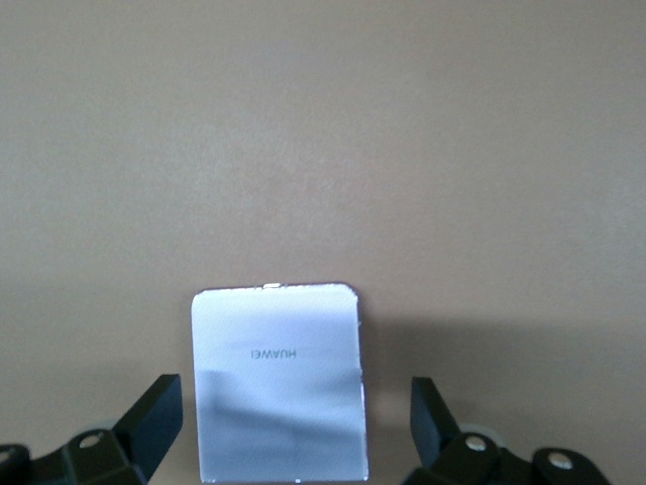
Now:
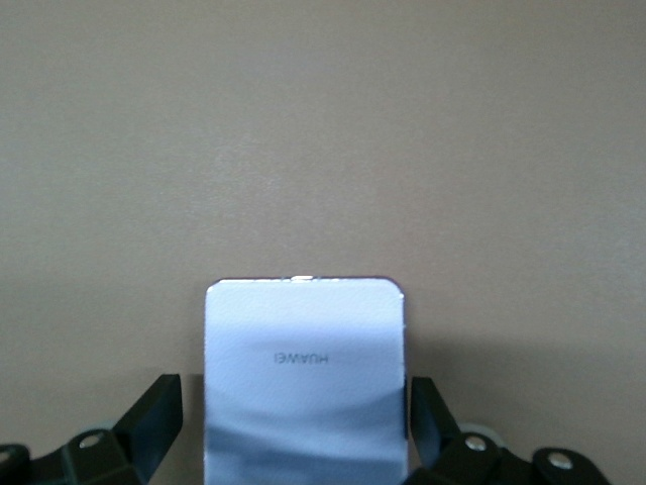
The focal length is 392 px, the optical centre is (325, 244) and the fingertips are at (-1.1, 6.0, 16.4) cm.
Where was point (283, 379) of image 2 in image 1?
[259, 371]
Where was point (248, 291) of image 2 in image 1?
[226, 299]
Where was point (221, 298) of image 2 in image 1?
[204, 306]
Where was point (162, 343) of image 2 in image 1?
[157, 343]
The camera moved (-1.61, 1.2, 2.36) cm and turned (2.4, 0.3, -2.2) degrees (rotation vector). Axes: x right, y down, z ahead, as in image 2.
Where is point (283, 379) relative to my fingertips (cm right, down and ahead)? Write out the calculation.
In image 1: (259, 371)
Lens distortion: small
Without the rotation = (259, 371) rotated by (-2.4, -0.3, 2.2) degrees = (251, 387)
Shift in x = 251 - 283 = -32 px
Pixels from centre = 251 - 325 = -74 px
Depth = (focal length × move right - pixels from centre × move ahead) / shift = (392 × (-1.61) - (-74) × 2.36) / (-32) = (-631.12 - (-174.64)) / (-32) = -456.48 / (-32) = 14.3 cm
Right of the camera = (x - centre x) × depth / focal length = (283 - 325) × 14.3 / 392 = -1.5 cm
Down from the camera = (y - centre y) × depth / focal length = (379 - 244) × 14.3 / 392 = 4.9 cm
From the fingertips = (right, down, depth) - fingertips = (-1.5, 4.9, 14.3) - (-1.1, 6.0, 16.4) = (-0.4, -1.1, -2.1) cm
Between the fingers? maybe
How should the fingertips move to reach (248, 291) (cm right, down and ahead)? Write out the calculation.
In image 1: (226, 299)
Lens distortion: small
Without the rotation = (226, 299) rotated by (-2.4, -0.3, 2.2) degrees = (221, 312)
Shift in x = 221 - 248 = -27 px
Pixels from centre = 221 - 325 = -104 px
Depth = (focal length × move right - pixels from centre × move ahead) / shift = (392 × (-1.61) - (-104) × 2.36) / (-27) = (-631.12 - (-245.44)) / (-27) = -385.68 / (-27) = 14.3 cm
Right of the camera = (x - centre x) × depth / focal length = (248 - 325) × 14.3 / 392 = -2.8 cm
Down from the camera = (y - centre y) × depth / focal length = (291 - 244) × 14.3 / 392 = 1.7 cm
From the fingertips = (right, down, depth) - fingertips = (-2.8, 1.7, 14.3) - (-1.1, 6.0, 16.4) = (-1.7, -4.3, -2.1) cm
Between the fingers? no
